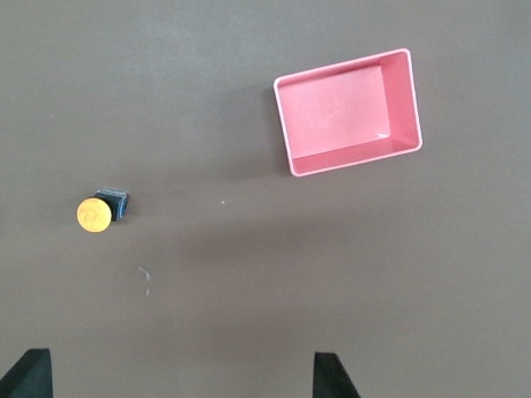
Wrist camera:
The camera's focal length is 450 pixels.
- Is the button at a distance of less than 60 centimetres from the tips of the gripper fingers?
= Yes.
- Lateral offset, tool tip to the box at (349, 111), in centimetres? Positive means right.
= +17.5
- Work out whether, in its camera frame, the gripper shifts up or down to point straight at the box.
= up
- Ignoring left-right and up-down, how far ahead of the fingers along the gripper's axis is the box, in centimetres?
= 39.2
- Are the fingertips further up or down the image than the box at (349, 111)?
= Down.
